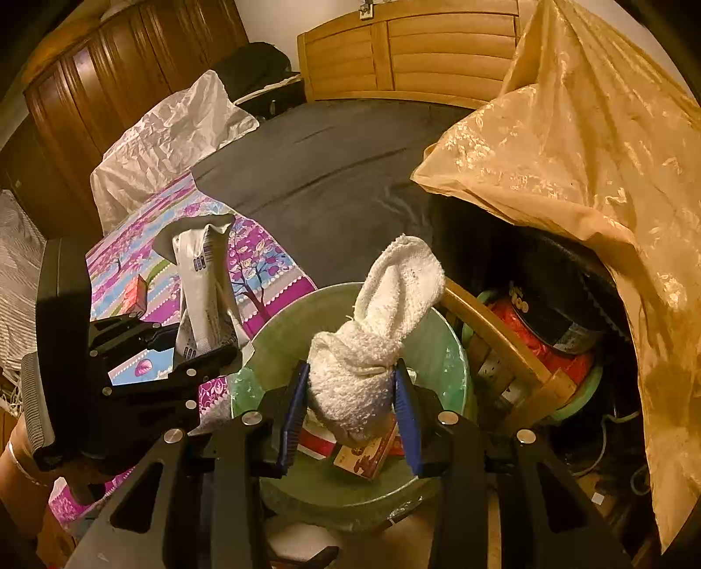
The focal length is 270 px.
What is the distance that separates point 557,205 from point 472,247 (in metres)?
0.244

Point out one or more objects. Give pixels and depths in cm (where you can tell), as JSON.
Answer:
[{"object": "gold cloth", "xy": [592, 153]}, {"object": "knotted white cloth", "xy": [377, 342], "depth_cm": 11.5}]

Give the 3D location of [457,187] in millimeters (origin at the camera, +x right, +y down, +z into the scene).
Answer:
(134, -139, 298)

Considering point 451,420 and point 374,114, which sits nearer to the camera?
point 451,420

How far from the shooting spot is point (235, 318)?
0.194m

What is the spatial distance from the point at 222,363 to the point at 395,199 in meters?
0.438

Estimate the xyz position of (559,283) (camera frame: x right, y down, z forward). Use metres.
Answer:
(0.389, -0.028, 0.388)

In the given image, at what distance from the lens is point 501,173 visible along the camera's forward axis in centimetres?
31.5

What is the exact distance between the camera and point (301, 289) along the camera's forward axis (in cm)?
40.7

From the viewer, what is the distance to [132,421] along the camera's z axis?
9.8 centimetres

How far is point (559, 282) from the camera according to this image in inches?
15.25

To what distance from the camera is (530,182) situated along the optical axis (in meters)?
0.282

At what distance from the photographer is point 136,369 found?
0.372 meters

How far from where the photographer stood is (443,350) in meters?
0.268

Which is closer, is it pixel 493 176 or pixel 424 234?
pixel 493 176

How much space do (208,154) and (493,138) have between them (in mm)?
1703

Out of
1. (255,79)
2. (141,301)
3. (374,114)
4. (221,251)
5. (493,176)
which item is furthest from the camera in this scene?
(255,79)

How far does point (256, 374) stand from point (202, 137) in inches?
73.39
